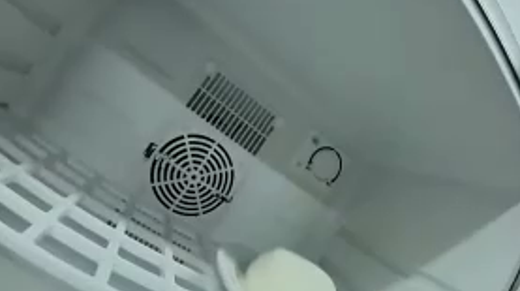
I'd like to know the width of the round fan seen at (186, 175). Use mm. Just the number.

82

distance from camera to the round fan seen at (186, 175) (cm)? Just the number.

26

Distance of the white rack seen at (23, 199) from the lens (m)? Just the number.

0.11

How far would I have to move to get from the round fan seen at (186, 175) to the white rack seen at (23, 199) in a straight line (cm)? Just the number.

15

